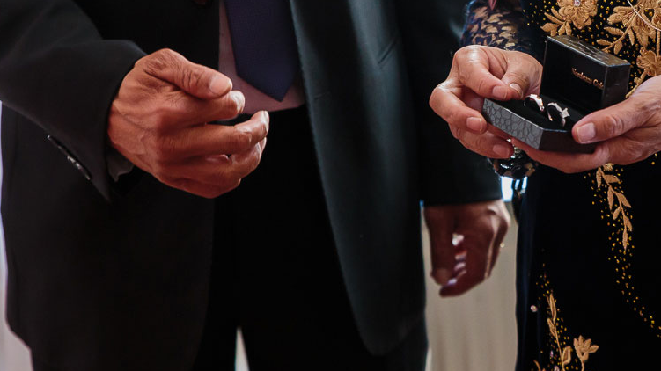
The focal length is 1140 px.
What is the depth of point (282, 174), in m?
0.970
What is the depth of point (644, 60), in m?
0.797
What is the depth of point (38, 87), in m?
0.849
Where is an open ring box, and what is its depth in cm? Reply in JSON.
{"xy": [567, 90], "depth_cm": 78.5}
